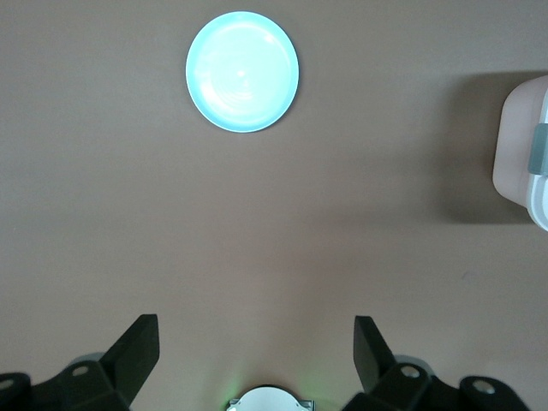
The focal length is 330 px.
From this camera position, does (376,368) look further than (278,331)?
No

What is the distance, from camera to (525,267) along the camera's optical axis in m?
0.62

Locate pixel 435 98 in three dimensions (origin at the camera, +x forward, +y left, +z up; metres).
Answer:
(0.549, -0.264, 0.185)

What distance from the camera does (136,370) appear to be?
12.8 centimetres

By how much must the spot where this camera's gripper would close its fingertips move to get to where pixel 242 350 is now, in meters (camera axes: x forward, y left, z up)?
(0.530, 0.061, -0.235)

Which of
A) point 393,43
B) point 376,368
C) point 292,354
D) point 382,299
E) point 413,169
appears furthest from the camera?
point 292,354

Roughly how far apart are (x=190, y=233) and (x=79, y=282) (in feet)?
0.86

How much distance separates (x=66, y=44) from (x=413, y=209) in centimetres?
66.5

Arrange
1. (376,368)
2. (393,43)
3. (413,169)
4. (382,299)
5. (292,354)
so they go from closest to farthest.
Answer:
(376,368) < (393,43) < (413,169) < (382,299) < (292,354)

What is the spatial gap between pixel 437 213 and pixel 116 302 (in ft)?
2.14

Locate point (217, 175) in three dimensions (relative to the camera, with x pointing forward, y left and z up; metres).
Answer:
(0.600, 0.106, 0.062)

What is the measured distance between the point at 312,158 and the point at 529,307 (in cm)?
51.3

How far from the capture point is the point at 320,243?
625mm

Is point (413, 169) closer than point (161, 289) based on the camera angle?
Yes

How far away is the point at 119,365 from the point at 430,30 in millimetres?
609

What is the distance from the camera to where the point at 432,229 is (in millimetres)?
608

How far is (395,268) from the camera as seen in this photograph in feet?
2.07

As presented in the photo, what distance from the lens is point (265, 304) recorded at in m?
0.66

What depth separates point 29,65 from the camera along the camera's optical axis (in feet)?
1.86

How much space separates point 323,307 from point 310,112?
1.229 feet

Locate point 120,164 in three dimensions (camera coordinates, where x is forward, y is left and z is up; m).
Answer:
(0.604, 0.286, 0.081)

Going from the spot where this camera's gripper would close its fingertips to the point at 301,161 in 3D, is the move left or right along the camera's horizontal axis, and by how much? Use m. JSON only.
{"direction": "right", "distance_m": 0.055}

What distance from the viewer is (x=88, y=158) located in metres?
0.60

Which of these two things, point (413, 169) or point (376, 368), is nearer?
point (376, 368)

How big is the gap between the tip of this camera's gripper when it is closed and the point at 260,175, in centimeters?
45.0

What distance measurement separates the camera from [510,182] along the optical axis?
0.51 m

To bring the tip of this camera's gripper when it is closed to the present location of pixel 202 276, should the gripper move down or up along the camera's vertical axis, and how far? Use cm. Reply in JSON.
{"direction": "down", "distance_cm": 7.2}
